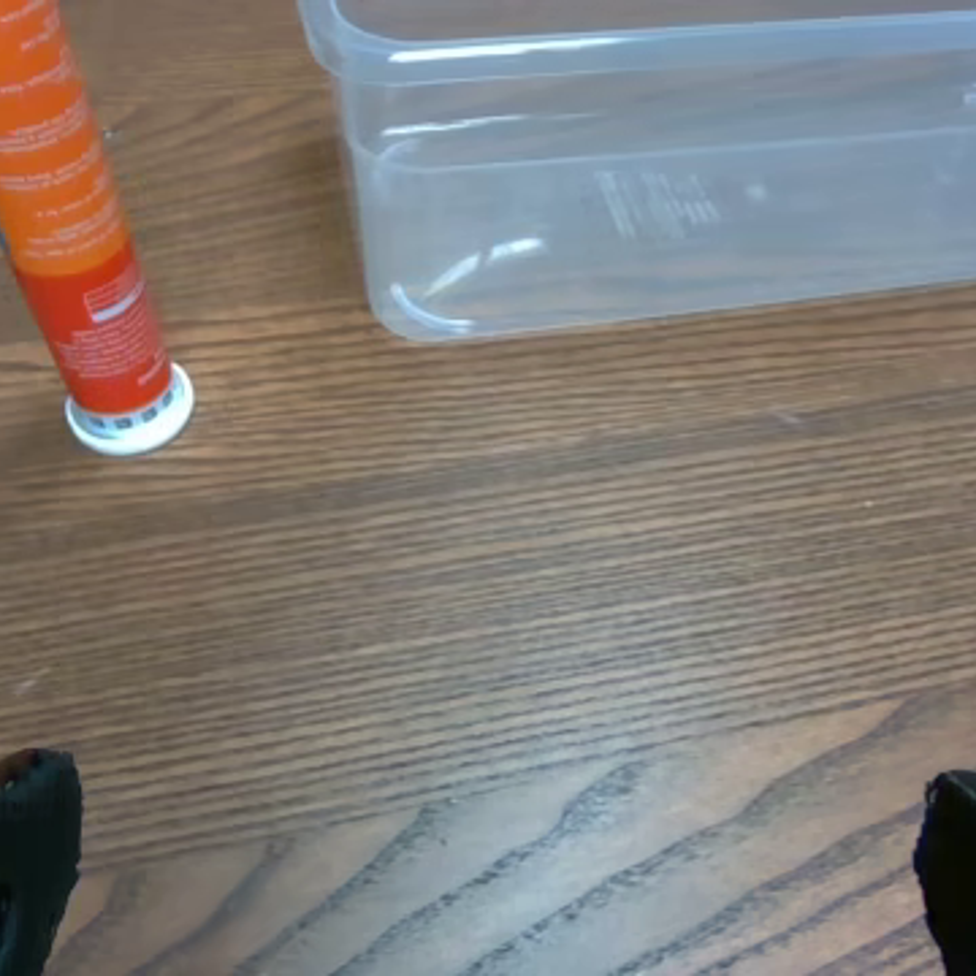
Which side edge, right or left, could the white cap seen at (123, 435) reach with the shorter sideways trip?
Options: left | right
left

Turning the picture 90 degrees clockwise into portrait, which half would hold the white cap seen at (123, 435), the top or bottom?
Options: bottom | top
top

